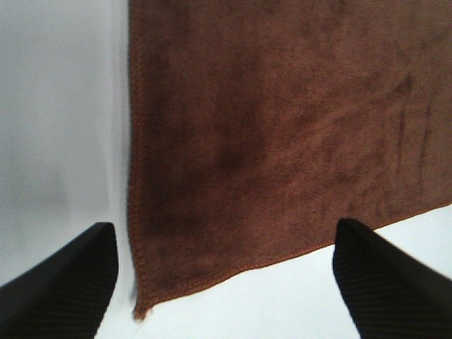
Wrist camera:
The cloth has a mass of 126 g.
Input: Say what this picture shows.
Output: A brown cloth lies on a pale surface, with two dark gripper fingertips at the lower edges of the view.
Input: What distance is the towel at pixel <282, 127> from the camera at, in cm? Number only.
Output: 18.0
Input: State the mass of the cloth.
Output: 126 g
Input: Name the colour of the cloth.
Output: Reddish brown
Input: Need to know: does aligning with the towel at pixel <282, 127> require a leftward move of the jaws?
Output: nope
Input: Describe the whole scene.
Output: A reddish-brown piece of fabric with stitched edges is spread over a plain, pale surface, with one corner pointing towards the bottom of the view. Two dark, blurry gripper fingers reach in from the lower left and lower right. Nothing else is clearly visible.
